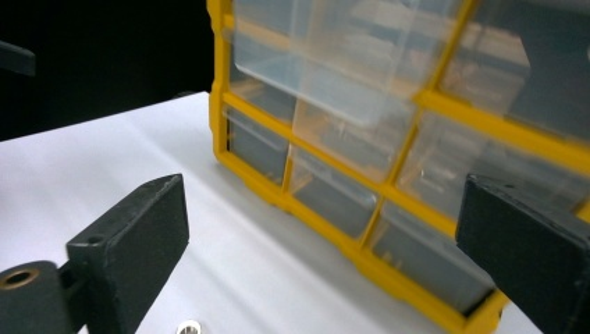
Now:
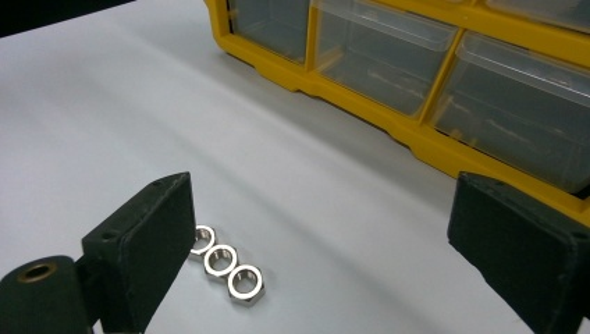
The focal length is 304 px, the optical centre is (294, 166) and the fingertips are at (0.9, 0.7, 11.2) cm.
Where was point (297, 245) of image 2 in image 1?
out of view
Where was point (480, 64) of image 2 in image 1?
[394, 224]
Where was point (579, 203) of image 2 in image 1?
[463, 321]
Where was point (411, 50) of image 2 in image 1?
[353, 200]
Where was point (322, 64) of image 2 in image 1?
[294, 189]
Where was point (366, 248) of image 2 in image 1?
out of view
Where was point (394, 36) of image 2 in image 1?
[341, 192]
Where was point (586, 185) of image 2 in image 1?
[468, 307]
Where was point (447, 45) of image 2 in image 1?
[374, 207]
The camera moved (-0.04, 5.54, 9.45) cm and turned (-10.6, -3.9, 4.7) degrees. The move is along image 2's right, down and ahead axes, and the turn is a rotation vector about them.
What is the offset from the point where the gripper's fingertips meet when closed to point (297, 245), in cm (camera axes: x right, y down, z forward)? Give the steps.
Match in image 1: out of view, so can't triangulate
Depth: about 20.2 cm
Right of the camera = (x - centre x) * depth / focal length = (297 - 294) * 20.2 / 304 = 0.2 cm
Down from the camera = (y - centre y) * depth / focal length = (245 - 166) * 20.2 / 304 = 5.2 cm
Offset = (right, down, depth) - fingertips = (0.2, 5.2, 20.2) - (0.9, 0.7, 11.2) = (-0.7, 4.5, 9.0) cm
Between the fingers? no
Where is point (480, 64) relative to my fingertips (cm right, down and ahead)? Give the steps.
Match in image 1: (394, 224)
Lens distortion: small
Corrected for the turn = (394, 224) rotated by (10.6, 3.9, -4.7) degrees = (418, 159)
Parallax in y = 159 - 64 = 95 px
Pixels from centre = 159 - 166 = -7 px
Depth = (focal length * move down - pixels from centre * move ahead) / parallax = (304 * 5.54 - (-7) * 9.45) / 95 = (1684.16 - (-66.15)) / 95 = 1750.31 / 95 = 18.4 cm
Right of the camera: about 11.4 cm
Down from the camera: about -6.3 cm
Offset = (right, down, depth) - fingertips = (11.4, -6.3, 18.4) - (0.9, 0.7, 11.2) = (10.5, -7.0, 7.2) cm
Between the fingers? no
